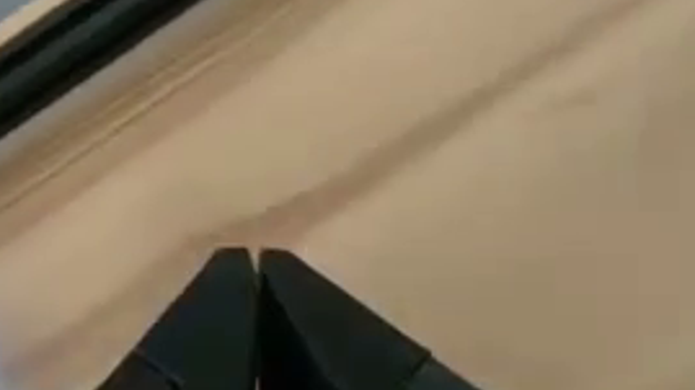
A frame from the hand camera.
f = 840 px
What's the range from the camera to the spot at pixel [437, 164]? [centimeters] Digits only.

26.4

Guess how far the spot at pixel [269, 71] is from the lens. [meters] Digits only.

0.281

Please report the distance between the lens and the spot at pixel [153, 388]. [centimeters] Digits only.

6.7

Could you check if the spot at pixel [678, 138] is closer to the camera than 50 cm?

yes

